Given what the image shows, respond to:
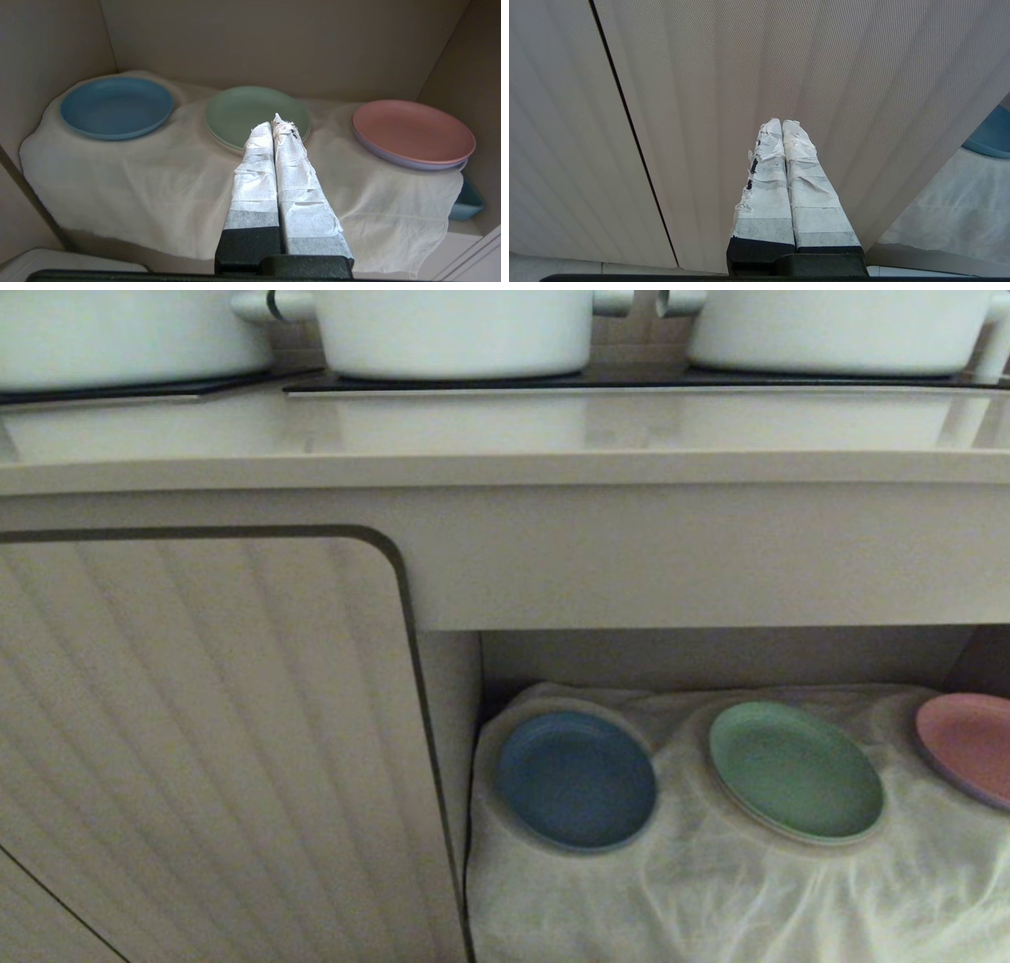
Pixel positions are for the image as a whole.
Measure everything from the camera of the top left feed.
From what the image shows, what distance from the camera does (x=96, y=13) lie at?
55.0 centimetres

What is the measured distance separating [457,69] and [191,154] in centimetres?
55.7

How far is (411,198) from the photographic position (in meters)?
0.388

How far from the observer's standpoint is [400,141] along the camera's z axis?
1.485 feet

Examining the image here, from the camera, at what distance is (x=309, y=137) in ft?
1.478

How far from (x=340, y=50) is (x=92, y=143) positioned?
53.3 cm

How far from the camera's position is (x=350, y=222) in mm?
401

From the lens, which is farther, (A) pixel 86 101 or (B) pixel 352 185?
(A) pixel 86 101

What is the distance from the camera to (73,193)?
1.413 ft

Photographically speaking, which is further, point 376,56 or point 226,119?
point 376,56

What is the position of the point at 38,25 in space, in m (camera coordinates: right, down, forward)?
(-0.359, -0.196, 0.422)

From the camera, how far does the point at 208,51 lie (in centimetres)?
60.9

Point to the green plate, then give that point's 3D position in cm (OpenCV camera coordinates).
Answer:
[250, 112], at (-0.2, -5.8, 50.4)

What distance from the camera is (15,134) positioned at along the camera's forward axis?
406 millimetres

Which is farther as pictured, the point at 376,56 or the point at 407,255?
the point at 376,56

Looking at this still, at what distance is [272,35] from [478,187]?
49.0 cm

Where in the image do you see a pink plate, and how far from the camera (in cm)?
[413, 131], 47.9 cm

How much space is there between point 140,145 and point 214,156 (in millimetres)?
129

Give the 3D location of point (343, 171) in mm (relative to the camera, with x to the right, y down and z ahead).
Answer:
(151, 50, 410)

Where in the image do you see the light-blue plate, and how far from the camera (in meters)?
(116,107), 0.493 meters
